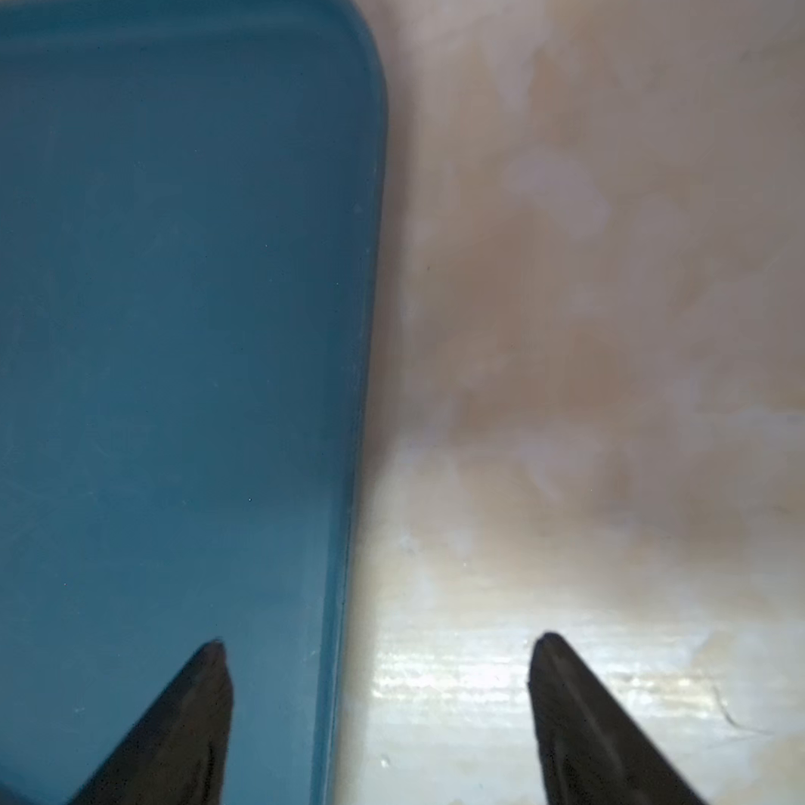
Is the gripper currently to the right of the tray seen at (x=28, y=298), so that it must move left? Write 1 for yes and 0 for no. 1
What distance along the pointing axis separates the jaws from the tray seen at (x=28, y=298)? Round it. 10 centimeters.
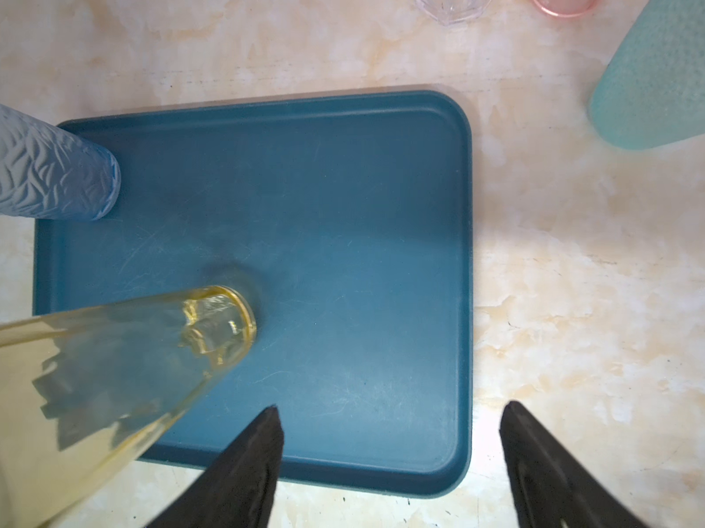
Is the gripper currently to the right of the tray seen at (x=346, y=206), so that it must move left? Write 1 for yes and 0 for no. 1
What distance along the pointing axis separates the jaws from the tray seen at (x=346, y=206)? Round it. 16 centimeters.
